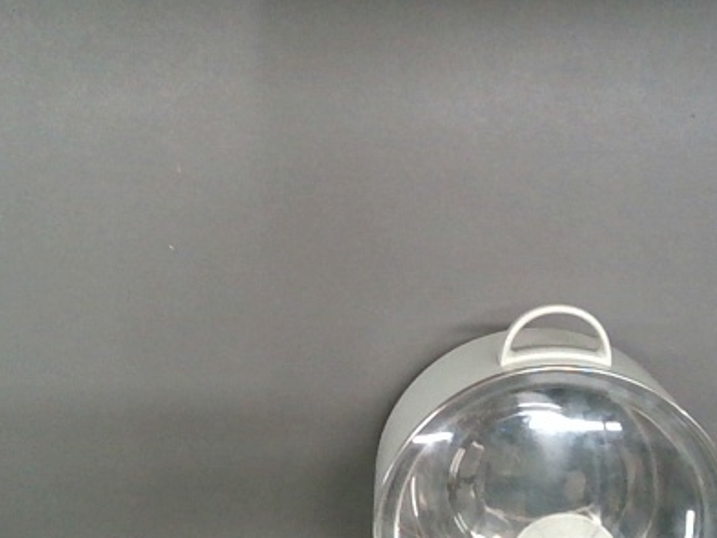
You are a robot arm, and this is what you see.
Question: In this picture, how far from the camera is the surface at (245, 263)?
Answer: Approx. 22.7in.

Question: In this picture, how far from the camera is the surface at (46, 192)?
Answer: Approx. 22.9in.

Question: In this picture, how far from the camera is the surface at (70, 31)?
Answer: Approx. 22.4in.

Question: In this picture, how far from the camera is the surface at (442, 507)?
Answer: Approx. 21.3in.

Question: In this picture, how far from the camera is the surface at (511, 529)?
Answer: Approx. 22.0in.

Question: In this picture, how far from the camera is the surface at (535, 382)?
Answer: Approx. 17.8in.

